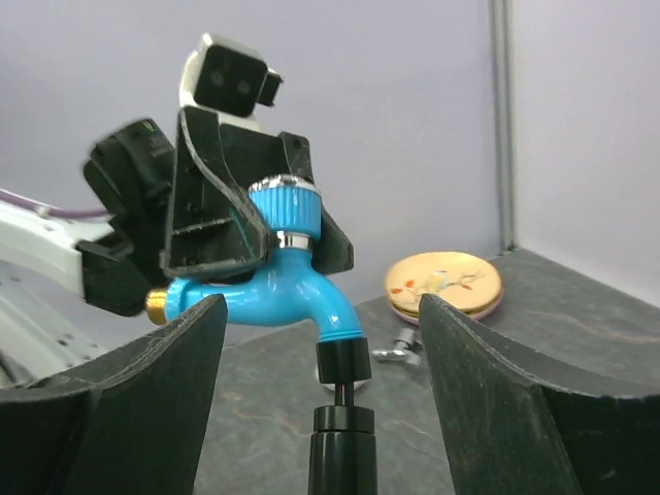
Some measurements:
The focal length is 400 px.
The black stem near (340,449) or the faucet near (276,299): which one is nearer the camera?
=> The black stem
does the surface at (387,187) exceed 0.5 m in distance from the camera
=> Yes
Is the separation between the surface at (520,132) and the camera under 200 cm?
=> Yes
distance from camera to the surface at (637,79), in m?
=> Around 0.568 m
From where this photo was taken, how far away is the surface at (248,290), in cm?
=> Around 18.8 cm
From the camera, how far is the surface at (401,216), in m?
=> Around 0.842 m
